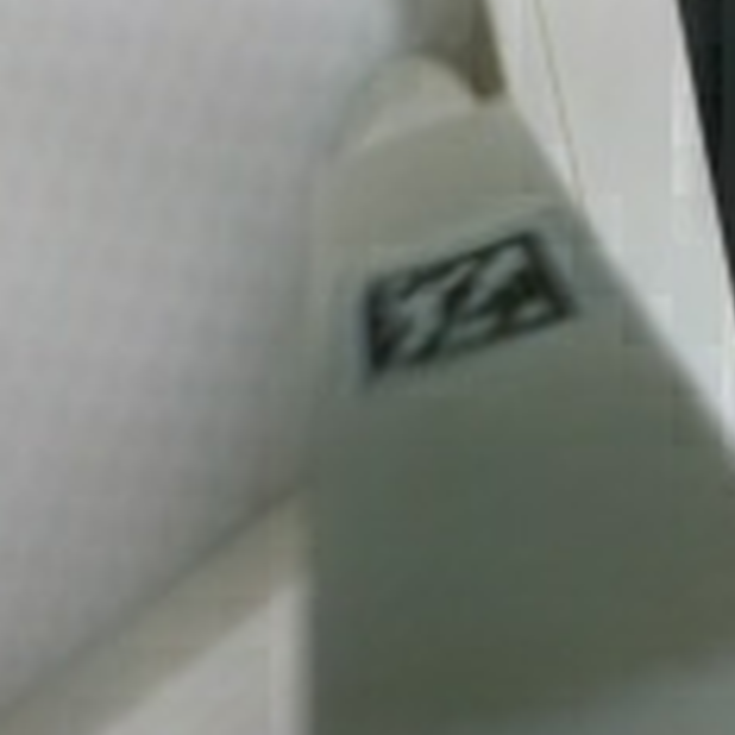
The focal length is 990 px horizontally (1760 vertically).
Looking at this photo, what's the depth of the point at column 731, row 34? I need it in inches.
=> It's 7.2 in away.
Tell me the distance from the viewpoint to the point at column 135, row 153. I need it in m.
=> I'd estimate 0.185 m.
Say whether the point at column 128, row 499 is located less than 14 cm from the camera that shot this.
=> no
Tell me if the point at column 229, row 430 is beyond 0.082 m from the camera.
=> yes
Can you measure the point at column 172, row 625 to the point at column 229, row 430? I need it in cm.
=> Around 2.3 cm, point to point.
